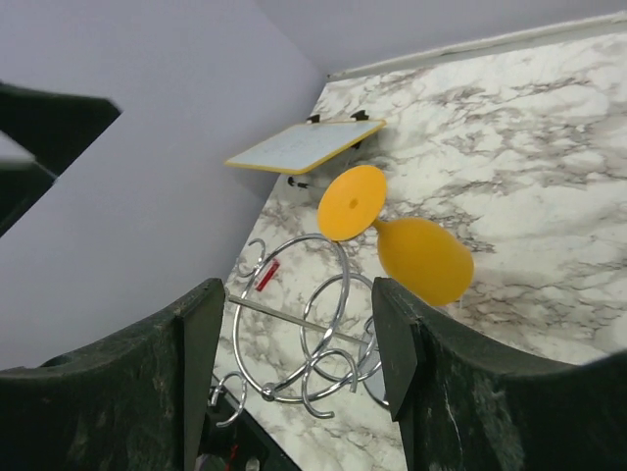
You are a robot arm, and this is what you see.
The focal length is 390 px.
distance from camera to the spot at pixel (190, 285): 86.4cm.
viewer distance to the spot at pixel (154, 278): 81.2cm.
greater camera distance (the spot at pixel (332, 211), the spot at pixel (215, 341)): The spot at pixel (332, 211).
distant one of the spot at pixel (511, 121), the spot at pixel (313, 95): The spot at pixel (313, 95).
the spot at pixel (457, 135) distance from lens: 59.9cm.
